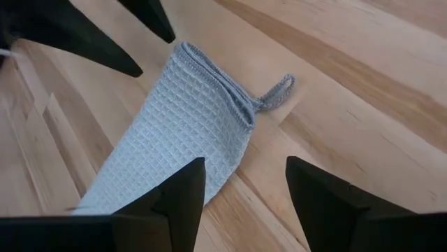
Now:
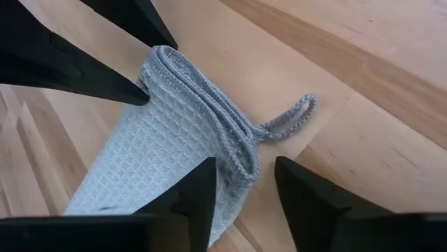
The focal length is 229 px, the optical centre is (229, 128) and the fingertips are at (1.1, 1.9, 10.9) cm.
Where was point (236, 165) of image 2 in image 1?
[240, 119]
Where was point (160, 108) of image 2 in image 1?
[181, 88]
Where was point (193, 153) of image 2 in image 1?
[207, 121]
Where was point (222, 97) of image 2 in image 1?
[229, 78]
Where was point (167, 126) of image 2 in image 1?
[186, 101]
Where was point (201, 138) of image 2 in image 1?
[213, 108]
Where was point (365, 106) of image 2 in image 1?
[328, 82]
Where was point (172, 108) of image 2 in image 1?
[192, 87]
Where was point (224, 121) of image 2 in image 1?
[232, 94]
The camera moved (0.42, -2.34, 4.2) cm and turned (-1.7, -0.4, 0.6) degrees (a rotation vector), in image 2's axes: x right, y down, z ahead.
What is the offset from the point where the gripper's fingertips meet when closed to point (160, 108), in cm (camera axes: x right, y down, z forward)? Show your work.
Match in image 1: (181, 88)
Lens distortion: small, but the shift is too small to rely on once the turn is undone
Depth ≈ 13.5 cm
Right of the camera = (x - centre x) * depth / focal length = (160 - 229) * 13.5 / 229 = -4.1 cm
Down from the camera = (y - centre y) * depth / focal length = (108 - 128) * 13.5 / 229 = -1.2 cm
From the fingertips = (right, down, depth) - fingertips = (-4.1, -1.2, 13.5) - (1.1, 1.9, 10.9) = (-5.2, -3.1, 2.6) cm
Between the fingers? no
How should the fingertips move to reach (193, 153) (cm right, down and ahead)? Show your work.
Match in image 1: (207, 121)
Lens distortion: small
Corrected for the turn = (207, 121) rotated by (1.7, 0.4, -0.6) degrees = (208, 114)
Parallax in y = 114 - 153 = -39 px
Pixels from centre = 114 - 128 = -14 px
Depth = (focal length * move down - pixels from centre * move ahead) / parallax = (229 * (-2.34) - (-14) * 4.2) / (-39) = (-535.86 - (-58.8)) / (-39) = -477.06 / (-39) = 12.2 cm
Right of the camera = (x - centre x) * depth / focal length = (193 - 229) * 12.2 / 229 = -1.9 cm
Down from the camera = (y - centre y) * depth / focal length = (153 - 128) * 12.2 / 229 = 1.3 cm
From the fingertips = (right, down, depth) - fingertips = (-1.9, 1.3, 12.2) - (1.1, 1.9, 10.9) = (-3.0, -0.6, 1.3) cm
Between the fingers? maybe
